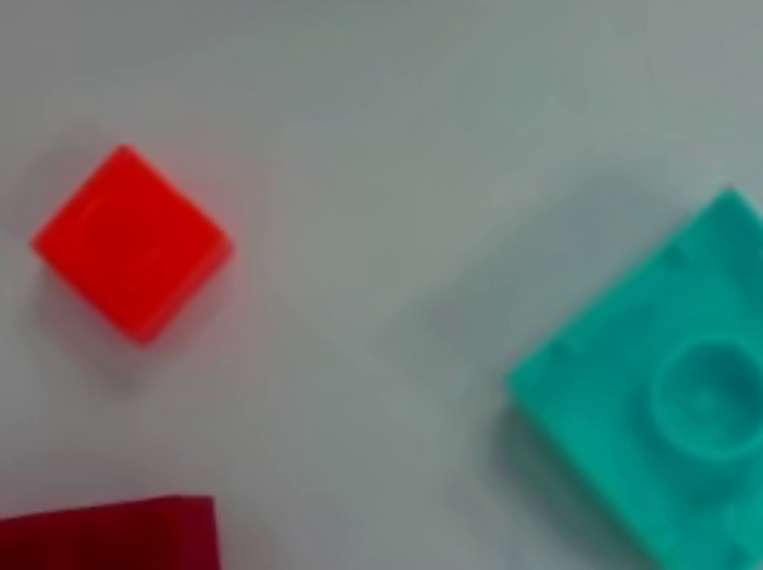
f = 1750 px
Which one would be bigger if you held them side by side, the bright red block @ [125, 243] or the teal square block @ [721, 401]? teal square block
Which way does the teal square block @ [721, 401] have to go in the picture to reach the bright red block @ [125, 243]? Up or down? up
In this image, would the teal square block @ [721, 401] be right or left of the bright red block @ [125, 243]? right
